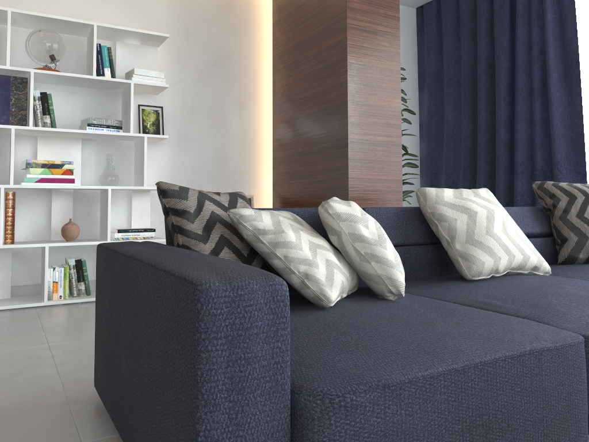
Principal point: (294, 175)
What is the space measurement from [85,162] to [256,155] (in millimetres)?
1329

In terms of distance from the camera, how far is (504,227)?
2.13 metres

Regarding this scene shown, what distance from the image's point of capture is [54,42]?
10.5 feet

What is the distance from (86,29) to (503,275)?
2.97m

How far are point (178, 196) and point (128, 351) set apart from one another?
0.45 meters

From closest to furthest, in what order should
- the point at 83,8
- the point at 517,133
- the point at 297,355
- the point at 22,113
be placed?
the point at 297,355 < the point at 22,113 < the point at 83,8 < the point at 517,133

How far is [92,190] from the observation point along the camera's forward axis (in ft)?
11.7

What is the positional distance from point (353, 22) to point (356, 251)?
2111mm

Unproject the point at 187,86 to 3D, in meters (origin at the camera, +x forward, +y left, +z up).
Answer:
(3.95, 0.83, 0.69)

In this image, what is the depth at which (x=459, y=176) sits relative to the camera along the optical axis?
14.9 ft

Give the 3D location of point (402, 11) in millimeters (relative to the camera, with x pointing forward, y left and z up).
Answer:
(4961, -1059, 1604)

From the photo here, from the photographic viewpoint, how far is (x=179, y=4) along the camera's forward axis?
13.0 feet

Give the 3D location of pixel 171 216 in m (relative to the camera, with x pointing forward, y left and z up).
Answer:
(1.49, 0.36, -0.12)

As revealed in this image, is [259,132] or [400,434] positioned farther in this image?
[259,132]

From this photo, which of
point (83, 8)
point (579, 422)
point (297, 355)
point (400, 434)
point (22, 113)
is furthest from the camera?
point (83, 8)

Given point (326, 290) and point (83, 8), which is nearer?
point (326, 290)

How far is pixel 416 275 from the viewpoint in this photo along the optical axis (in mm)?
2164

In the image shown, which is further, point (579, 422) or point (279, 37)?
point (279, 37)

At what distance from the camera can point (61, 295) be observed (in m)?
3.20

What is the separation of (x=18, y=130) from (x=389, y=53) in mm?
2447

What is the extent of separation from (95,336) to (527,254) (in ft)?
5.55

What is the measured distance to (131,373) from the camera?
1204 millimetres

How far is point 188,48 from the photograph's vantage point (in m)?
3.97
